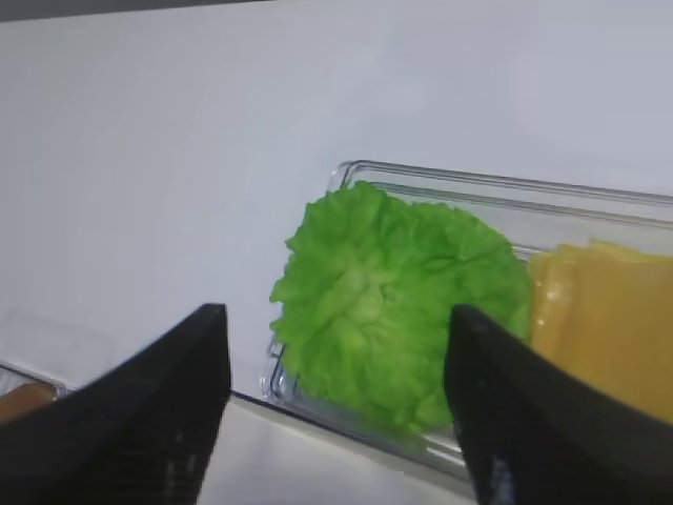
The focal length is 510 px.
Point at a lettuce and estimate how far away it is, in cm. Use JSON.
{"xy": [380, 267], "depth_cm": 27.3}
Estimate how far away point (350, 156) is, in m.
0.37
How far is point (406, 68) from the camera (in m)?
0.39
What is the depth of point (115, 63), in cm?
53.4
